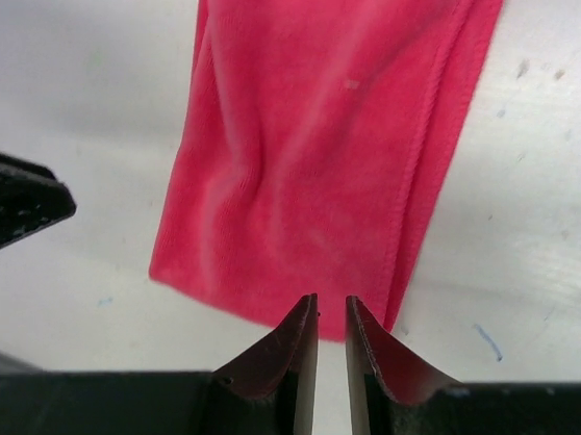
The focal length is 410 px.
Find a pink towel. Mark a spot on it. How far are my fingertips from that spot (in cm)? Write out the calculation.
Where the fingertips would meet: pixel (330, 305), depth ≈ 14.9 cm
Pink towel: pixel (327, 111), depth ≈ 19.4 cm
Forward = object depth - fingertip depth = 19.4 - 14.9 = 4.5 cm
Right of the fingertips ≈ -0.2 cm
Down from the fingertips ≈ -8.6 cm
Distance = √(forward² + right² + down²) = √(4.5² + (-0.2)² + (-8.6)²) = 9.7 cm
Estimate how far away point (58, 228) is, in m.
0.289
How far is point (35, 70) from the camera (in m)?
0.258
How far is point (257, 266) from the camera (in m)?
0.229
